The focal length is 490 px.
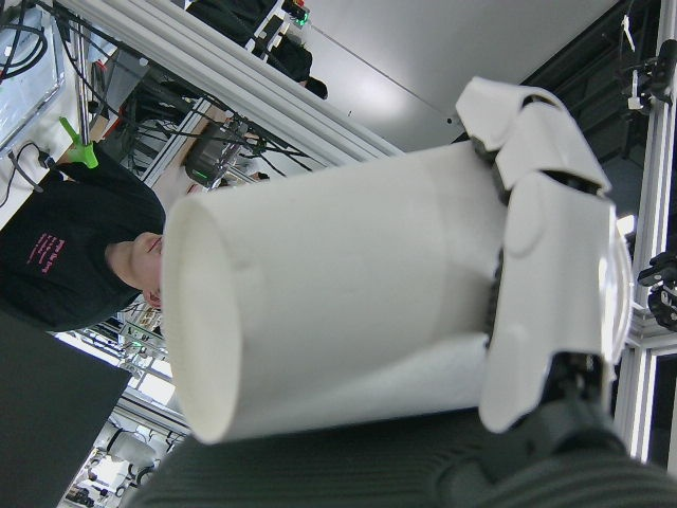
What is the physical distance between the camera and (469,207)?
0.115 m

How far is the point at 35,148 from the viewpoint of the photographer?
0.997 metres

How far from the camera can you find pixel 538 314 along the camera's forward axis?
0.088m

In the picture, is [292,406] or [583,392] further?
[292,406]

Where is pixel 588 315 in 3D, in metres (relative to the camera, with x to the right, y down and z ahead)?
(0.044, 0.010, 0.087)

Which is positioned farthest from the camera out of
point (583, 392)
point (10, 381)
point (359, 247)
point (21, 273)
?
point (21, 273)

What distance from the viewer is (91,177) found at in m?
1.310

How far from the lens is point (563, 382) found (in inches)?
3.35

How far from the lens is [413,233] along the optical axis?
0.111m

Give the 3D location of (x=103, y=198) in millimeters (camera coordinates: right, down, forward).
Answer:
(-626, -156, 1295)

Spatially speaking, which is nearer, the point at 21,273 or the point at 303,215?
the point at 303,215

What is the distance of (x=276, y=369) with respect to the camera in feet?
0.347

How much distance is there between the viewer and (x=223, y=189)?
120mm

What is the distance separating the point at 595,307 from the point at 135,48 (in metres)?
0.564

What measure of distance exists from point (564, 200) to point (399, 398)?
5.7 cm

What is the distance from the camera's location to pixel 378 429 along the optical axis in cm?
12.1

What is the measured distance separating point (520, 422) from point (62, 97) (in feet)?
3.670

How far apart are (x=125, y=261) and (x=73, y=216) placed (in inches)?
7.09

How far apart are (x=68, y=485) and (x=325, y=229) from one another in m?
0.556

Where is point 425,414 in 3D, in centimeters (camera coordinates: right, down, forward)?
(2.1, 3.8, 12.1)

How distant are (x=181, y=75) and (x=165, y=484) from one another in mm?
515

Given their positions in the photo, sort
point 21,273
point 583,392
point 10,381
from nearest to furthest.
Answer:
point 583,392 < point 10,381 < point 21,273

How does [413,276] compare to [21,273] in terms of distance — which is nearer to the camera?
[413,276]
